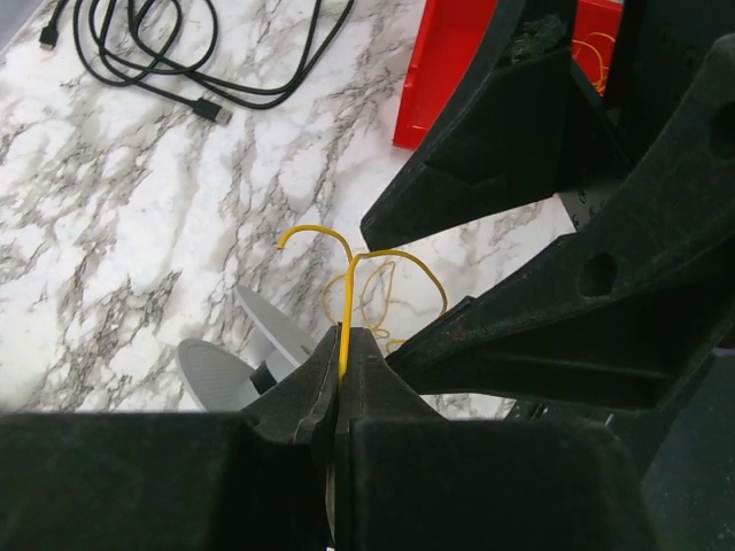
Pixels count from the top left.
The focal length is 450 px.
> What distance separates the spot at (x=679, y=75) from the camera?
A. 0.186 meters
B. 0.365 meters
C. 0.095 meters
C
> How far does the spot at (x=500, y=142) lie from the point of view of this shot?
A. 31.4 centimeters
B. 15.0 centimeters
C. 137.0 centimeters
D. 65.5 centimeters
B
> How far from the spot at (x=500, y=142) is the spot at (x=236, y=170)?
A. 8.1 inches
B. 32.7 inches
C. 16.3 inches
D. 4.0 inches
C
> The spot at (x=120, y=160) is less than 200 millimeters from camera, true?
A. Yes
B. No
B
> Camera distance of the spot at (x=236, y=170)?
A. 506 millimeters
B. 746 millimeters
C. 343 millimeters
A
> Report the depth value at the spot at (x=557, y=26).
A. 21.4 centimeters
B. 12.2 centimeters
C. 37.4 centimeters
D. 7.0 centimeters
B
